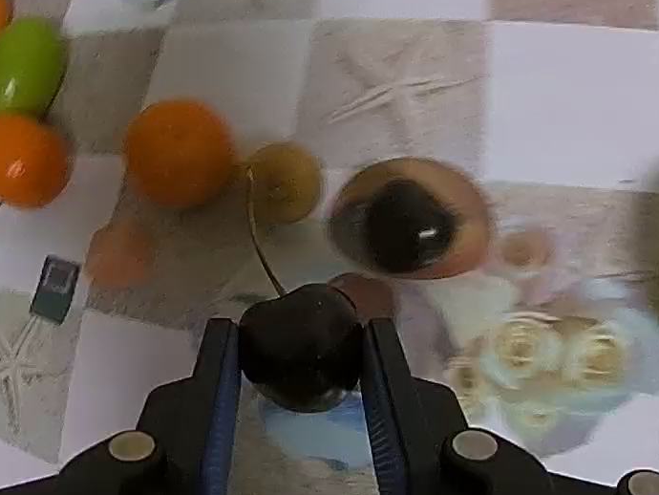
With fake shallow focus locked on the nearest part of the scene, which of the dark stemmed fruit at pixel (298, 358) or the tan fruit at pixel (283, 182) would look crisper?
the dark stemmed fruit
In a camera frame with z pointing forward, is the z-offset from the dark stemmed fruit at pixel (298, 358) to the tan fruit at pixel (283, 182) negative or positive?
positive
